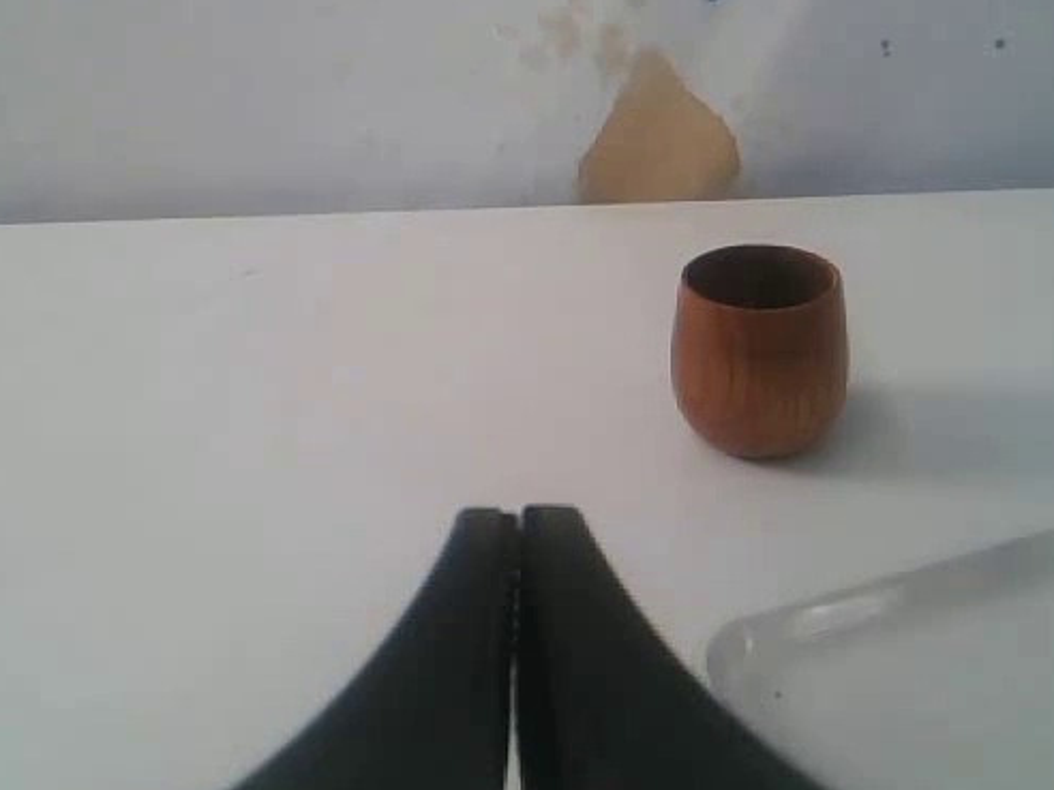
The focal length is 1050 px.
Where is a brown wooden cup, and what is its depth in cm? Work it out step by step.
Pixel: (757, 347)
Edges: (759, 245), (759, 457)
Size in pixels = 457 − 245 = 212 px
Real size ≈ 9.0 cm
Distance from the camera = focal length × real size / size in pixels = 1050 × 9.0 / 212 = 44.6 cm
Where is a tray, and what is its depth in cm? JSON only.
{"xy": [986, 696], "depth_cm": 33.9}
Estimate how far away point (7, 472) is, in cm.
48.1
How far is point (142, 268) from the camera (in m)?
0.66
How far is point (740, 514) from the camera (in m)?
0.42
